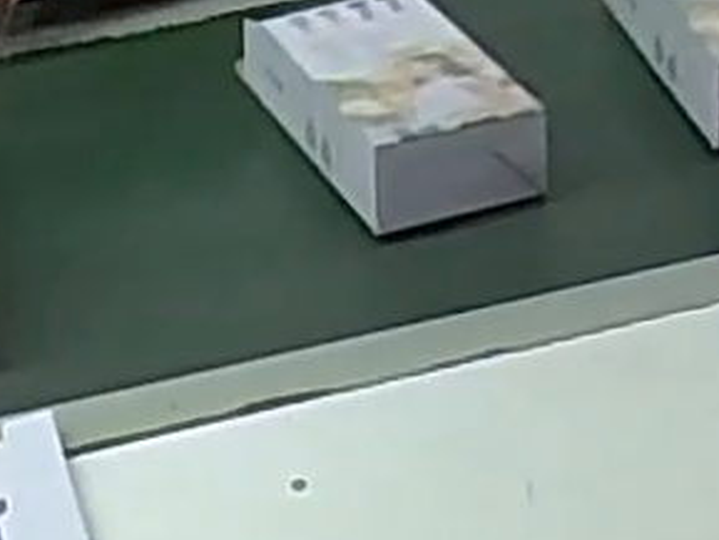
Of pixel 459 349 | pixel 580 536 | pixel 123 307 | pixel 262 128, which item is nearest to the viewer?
pixel 580 536

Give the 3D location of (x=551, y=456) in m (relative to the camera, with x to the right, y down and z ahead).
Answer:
(0.080, 0.078, 0.668)

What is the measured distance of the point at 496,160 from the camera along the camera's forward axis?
82.5 cm

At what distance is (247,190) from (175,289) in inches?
3.05

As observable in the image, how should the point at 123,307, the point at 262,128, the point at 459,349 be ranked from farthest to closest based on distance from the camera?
1. the point at 262,128
2. the point at 123,307
3. the point at 459,349

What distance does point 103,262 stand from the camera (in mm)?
824

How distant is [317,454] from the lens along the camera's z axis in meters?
0.677

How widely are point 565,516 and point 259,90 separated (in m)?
0.368

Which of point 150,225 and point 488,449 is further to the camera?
point 150,225

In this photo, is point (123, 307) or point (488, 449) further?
point (123, 307)

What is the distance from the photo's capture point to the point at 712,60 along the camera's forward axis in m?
0.831

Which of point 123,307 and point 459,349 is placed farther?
point 123,307

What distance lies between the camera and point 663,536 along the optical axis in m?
0.634

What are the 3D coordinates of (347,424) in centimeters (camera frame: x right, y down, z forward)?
(-0.5, 6.7, 69.2)

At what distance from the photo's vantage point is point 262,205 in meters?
0.862

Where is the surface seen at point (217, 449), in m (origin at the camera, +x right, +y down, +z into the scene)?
(-0.061, 0.077, 0.688)

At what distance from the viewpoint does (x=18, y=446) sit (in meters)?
0.693

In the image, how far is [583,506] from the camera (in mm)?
648

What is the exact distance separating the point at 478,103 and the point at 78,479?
0.931ft

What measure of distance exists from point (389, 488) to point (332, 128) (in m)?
0.251

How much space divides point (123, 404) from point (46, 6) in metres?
0.445

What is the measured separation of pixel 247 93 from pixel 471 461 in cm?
33.3

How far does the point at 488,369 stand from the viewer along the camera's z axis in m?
0.704
